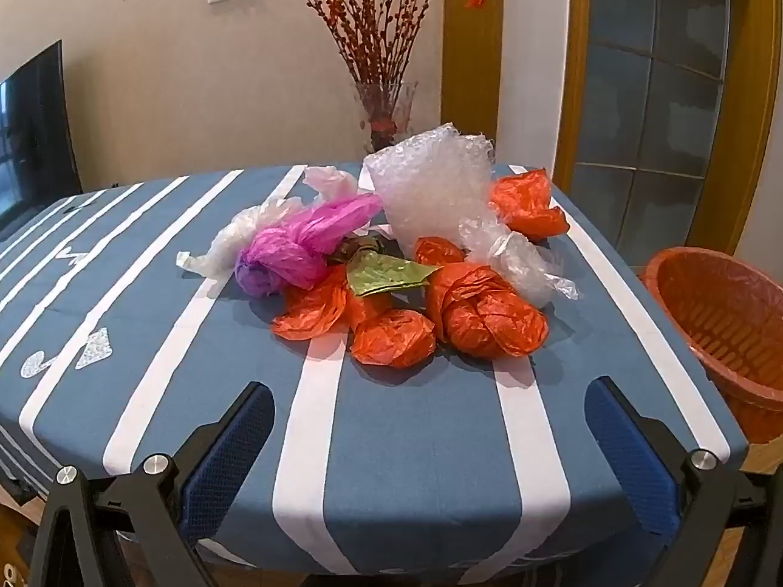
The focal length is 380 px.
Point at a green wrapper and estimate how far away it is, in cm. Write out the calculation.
Position in the image: (386, 273)
Opposite edges: (346, 276), (419, 264)
Span in the image = sqrt((419 - 346)^2 + (276 - 264)^2) = 74 px
Real span: about 5.5 cm
Distance = focal length * real span / span in the image = 380 * 5.5 / 74 = 28.2 cm
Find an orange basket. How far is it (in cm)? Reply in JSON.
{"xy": [742, 330], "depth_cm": 41.4}
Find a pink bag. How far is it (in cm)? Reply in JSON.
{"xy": [295, 245], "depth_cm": 26.5}
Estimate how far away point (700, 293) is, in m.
0.450
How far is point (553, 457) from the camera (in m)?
0.191
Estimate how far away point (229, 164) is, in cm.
101.1
